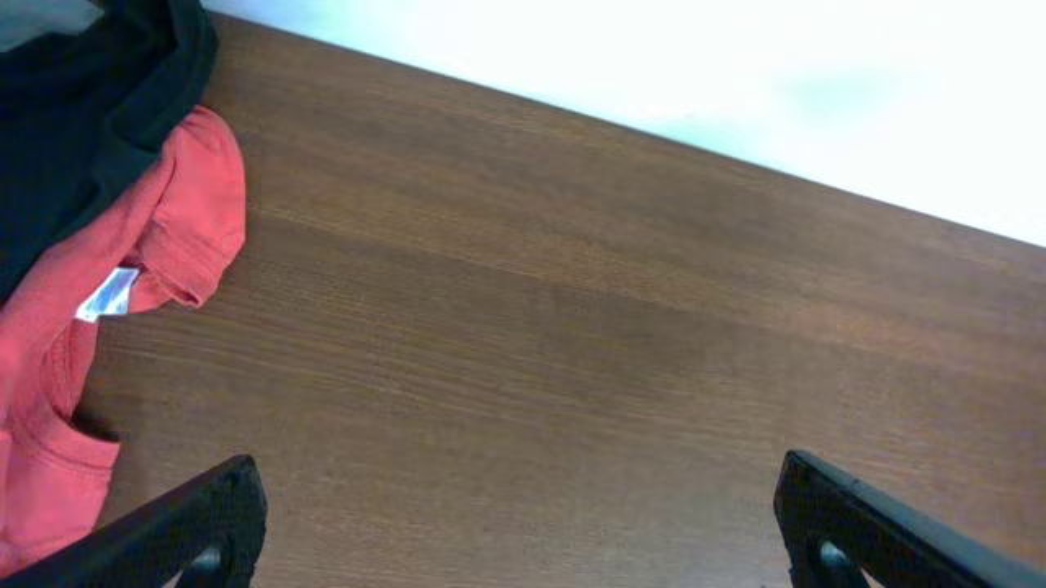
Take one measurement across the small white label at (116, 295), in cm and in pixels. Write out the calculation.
Actual span: about 3.8 cm
Endpoints: (91, 321), (138, 273)
Span in the image = sqrt((138 - 91)^2 + (321 - 273)^2) = 67 px
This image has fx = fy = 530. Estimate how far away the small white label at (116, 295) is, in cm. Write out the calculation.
Depth = focal length * actual span / span in the image = 530 * 3.8 / 67 = 30.1 cm
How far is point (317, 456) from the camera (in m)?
0.33
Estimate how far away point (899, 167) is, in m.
0.45
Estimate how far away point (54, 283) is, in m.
0.28
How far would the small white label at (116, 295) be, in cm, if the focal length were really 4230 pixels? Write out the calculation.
Depth = focal length * actual span / span in the image = 4230 * 3.8 / 67 = 239.9 cm
